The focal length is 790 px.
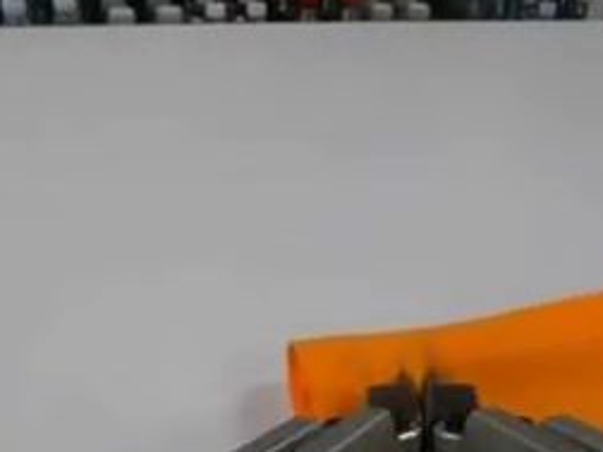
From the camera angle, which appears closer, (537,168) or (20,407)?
(20,407)

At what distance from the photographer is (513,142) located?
0.426 meters

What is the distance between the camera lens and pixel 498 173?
0.396 m

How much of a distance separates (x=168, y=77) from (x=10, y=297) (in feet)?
0.687

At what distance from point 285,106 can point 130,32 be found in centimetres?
14.5

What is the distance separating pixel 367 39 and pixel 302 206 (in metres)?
0.228

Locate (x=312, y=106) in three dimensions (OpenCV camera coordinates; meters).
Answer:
(0.007, -0.068, 0.449)

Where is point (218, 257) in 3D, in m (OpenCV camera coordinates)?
(-0.032, 0.012, 0.322)

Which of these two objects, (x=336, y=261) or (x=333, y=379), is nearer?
(x=333, y=379)

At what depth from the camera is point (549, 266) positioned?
0.328m

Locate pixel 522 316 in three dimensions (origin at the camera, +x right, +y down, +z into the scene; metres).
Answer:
(0.078, 0.032, 0.273)

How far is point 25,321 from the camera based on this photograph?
0.935ft

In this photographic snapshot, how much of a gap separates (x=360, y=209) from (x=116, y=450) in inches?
6.43

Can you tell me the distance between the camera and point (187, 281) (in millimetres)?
309

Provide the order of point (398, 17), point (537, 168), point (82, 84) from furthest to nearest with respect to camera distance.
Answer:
1. point (398, 17)
2. point (82, 84)
3. point (537, 168)

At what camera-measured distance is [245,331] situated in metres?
0.285

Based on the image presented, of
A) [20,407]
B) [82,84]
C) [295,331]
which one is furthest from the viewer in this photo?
[82,84]

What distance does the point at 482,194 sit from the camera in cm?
37.6

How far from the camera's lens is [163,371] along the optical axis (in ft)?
0.872

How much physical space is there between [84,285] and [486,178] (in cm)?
20.0

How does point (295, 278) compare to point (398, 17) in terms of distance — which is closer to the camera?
point (295, 278)

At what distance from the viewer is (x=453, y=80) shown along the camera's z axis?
0.493 m

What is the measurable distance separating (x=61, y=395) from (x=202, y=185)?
0.137 m
